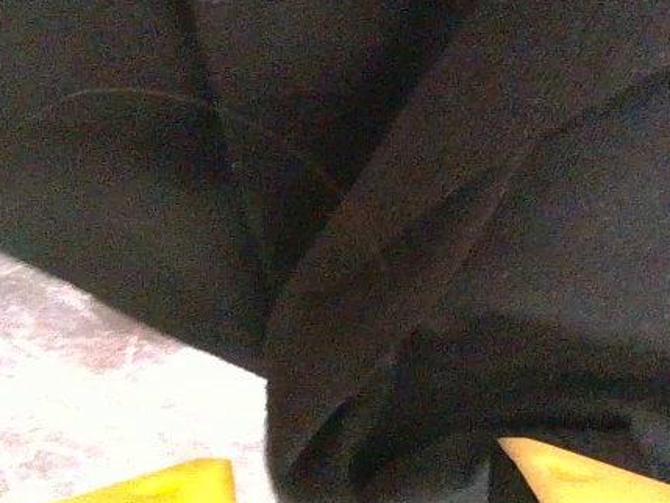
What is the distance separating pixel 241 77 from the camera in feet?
0.317

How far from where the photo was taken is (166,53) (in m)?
0.095

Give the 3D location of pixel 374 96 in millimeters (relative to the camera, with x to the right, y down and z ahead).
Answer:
(6, -25, 100)

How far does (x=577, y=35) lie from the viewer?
9.4 centimetres

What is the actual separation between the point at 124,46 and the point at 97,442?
7.4 centimetres

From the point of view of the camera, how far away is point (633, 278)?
120 mm

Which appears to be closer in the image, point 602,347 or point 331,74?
point 331,74

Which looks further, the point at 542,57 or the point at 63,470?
the point at 63,470

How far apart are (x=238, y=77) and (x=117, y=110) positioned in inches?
0.76

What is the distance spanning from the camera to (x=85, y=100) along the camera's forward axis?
9.5 cm

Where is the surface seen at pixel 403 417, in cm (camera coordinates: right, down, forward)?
(1.3, 3.2, 11.9)

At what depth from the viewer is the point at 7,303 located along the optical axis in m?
0.106

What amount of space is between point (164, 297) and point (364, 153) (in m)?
0.042

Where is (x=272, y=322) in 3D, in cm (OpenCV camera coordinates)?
(-1.1, 1.2, 10.7)

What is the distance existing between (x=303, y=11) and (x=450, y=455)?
0.277ft

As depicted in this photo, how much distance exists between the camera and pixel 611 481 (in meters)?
0.074

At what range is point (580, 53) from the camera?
0.094 meters

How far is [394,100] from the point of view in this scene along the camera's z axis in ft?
0.329

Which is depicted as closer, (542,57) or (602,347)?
(542,57)

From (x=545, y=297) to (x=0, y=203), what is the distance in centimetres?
9.7

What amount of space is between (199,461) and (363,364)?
30 millimetres
